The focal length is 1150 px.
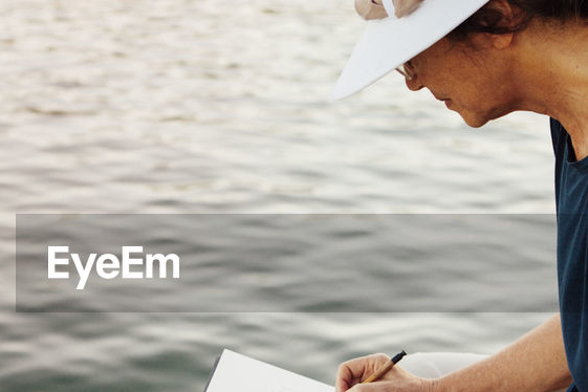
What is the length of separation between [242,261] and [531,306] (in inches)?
58.8

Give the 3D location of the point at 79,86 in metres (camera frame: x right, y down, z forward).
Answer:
(-1.83, -0.93, 9.76)

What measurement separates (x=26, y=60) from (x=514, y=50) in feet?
30.8

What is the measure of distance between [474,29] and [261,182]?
18.0ft

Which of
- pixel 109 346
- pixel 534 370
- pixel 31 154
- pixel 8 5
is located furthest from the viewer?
pixel 8 5

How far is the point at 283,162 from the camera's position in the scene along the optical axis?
7.81 meters

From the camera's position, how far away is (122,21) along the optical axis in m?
12.7

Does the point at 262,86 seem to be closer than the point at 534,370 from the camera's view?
No

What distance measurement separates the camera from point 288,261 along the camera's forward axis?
608cm

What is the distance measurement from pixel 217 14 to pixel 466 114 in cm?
1137

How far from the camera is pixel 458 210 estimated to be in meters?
7.07

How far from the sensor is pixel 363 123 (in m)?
9.04

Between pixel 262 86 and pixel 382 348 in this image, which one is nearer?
pixel 382 348

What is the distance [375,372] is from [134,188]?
16.0 ft

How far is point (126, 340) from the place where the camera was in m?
5.15

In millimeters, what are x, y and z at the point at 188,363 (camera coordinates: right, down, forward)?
(-463, 730, 4993)

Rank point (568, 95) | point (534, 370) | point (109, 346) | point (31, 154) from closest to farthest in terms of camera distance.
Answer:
point (568, 95) → point (534, 370) → point (109, 346) → point (31, 154)

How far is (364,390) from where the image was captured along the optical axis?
237 centimetres

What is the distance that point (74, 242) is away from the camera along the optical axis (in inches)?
247

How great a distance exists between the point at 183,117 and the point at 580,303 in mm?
7091

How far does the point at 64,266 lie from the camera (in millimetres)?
6022

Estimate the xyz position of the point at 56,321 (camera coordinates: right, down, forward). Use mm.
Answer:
(-1123, 590, 5361)

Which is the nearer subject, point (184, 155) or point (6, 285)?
point (6, 285)
